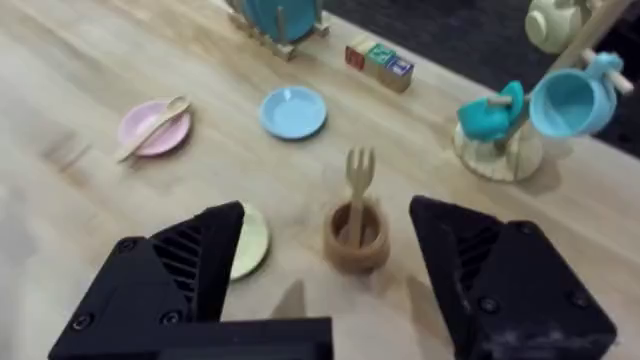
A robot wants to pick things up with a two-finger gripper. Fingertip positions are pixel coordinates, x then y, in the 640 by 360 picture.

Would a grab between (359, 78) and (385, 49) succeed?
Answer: Yes

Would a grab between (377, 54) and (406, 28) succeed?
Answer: No

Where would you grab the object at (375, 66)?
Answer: [[381, 96], [416, 65]]

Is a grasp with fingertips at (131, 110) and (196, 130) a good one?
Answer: Yes

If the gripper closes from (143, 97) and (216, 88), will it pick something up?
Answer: No

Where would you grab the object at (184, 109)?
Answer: [[116, 128], [178, 155]]

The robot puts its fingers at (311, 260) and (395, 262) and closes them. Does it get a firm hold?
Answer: No

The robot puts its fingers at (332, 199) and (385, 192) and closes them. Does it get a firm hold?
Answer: Yes

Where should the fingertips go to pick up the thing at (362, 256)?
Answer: [[313, 216], [381, 203]]

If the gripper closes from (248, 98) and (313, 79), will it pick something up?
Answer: No

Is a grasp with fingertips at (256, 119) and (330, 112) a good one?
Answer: Yes

